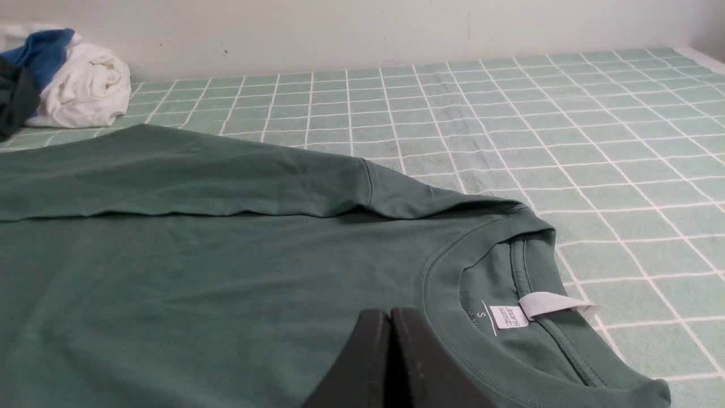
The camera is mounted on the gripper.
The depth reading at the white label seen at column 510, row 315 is 0.324m.
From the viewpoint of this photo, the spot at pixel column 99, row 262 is 0.387m away.
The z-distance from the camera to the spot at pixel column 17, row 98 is 0.594m.
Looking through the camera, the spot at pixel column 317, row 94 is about 0.671m away.
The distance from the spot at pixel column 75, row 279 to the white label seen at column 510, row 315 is 0.304m.
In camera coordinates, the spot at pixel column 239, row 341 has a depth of 0.318m.
